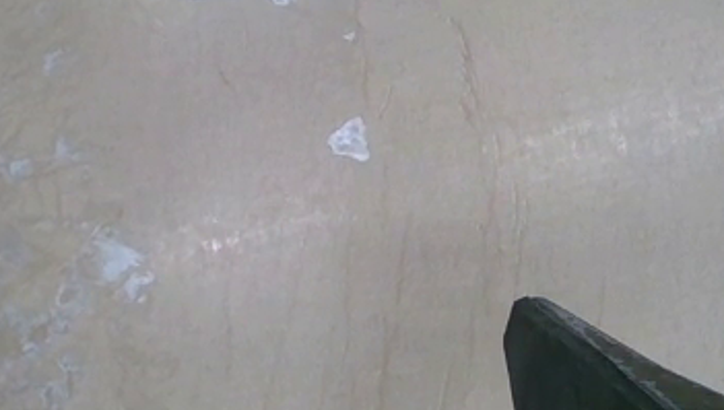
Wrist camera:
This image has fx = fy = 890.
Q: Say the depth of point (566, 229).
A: It's roughly 35.1 centimeters from the lens.
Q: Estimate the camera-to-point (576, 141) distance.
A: Depth: 35.1 centimeters.
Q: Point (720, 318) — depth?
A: Maybe 34.6 centimeters.
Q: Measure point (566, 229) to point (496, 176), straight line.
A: Estimated: 3.3 centimeters.
